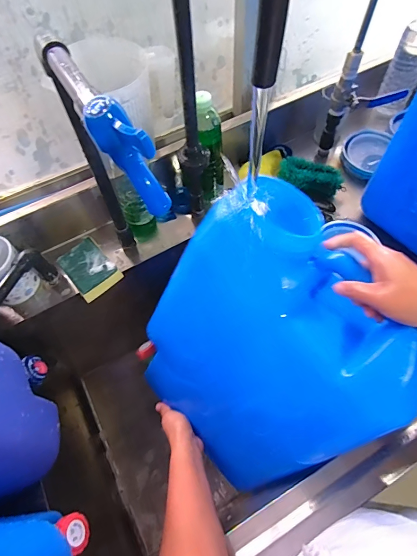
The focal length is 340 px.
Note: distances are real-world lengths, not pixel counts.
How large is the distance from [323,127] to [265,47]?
543mm

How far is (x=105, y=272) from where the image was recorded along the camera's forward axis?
0.595 metres

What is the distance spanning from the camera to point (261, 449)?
0.483 meters

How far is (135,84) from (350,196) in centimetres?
44.7

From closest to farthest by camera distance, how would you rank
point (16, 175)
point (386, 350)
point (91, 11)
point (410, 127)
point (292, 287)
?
point (386, 350) → point (292, 287) → point (410, 127) → point (91, 11) → point (16, 175)

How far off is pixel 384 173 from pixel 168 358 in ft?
1.496

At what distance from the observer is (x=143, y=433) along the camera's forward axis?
0.819 m

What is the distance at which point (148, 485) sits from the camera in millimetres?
773

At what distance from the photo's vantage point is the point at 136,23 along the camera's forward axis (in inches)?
22.28

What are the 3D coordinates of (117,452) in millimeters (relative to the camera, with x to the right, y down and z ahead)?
(-212, 406, 800)

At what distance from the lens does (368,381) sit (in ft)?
1.194

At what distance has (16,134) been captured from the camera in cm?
60.6

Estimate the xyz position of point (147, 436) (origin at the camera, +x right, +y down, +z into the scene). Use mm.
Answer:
(-145, 375, 817)

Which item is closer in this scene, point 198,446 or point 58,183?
point 198,446

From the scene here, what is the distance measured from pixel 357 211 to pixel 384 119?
275mm

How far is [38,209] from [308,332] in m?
0.477

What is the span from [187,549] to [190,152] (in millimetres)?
518

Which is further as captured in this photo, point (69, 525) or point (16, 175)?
point (16, 175)

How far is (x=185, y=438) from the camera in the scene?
0.527 metres

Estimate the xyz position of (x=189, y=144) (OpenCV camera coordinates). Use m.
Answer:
(-0.029, -0.207, 0.536)

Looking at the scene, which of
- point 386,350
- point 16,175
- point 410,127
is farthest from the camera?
point 16,175

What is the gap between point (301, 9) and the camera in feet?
2.097

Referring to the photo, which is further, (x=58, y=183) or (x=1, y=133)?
(x=58, y=183)
